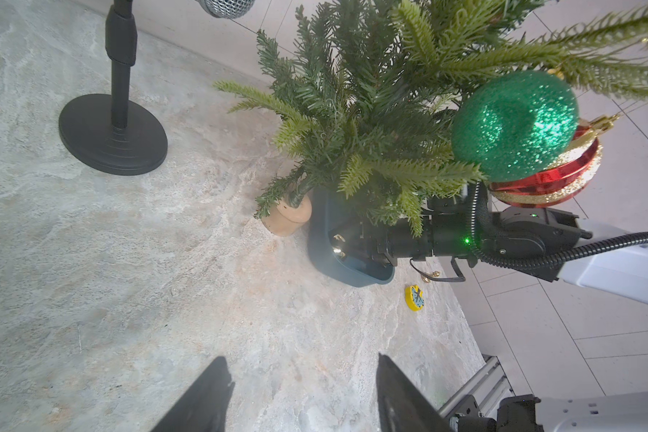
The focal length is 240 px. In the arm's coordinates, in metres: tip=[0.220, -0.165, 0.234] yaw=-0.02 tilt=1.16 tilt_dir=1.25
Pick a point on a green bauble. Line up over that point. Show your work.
Green bauble: at (514, 126)
Spot straight below the gripper: (181, 386)
Error right in the picture ~ 0.075 m
Error up in the picture ~ 0.099 m
Picture right, in the arm's axes = (cos(yaw), sin(yaw)) = (cos(-0.02), sin(-0.02)) = (1.000, -0.020)
Picture up, in the arm's axes = (-sin(yaw), cos(yaw)) = (0.020, 1.000)
Move = error right * picture right + error up * picture up = 0.075 * (1.000, -0.020) + 0.099 * (0.020, 1.000) = (0.077, 0.098) m
Goal = tip + move = (0.220, -0.165) + (0.077, 0.098) = (0.297, -0.067) m
Length of the move = sqrt(0.077**2 + 0.098**2) = 0.125 m
Lined up already (within 0.02 m)? 0.125 >= 0.02, so no
